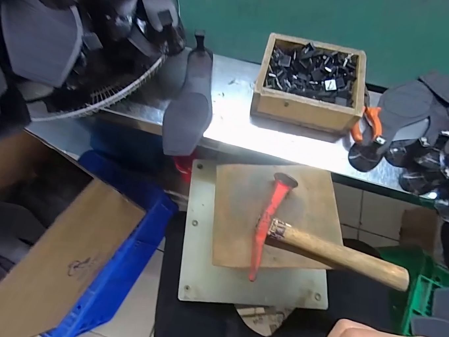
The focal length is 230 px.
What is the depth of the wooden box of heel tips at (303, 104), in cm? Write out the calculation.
Endpoints: (257, 77), (364, 100)
Actual span: about 20.4 cm
Span in pixels = sqrt((364 - 257)^2 + (100 - 77)^2) = 109 px
Depth = focal length * actual span / span in pixels = 230 * 20.4 / 109 = 43.0 cm
